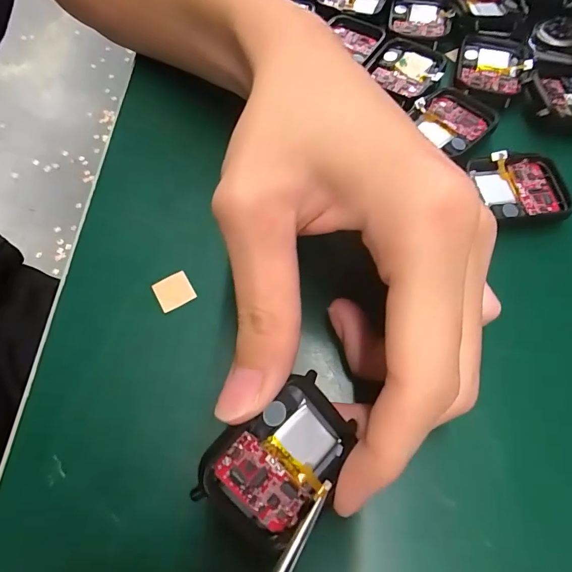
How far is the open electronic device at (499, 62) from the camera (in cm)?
21.6
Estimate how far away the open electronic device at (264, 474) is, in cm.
12.3
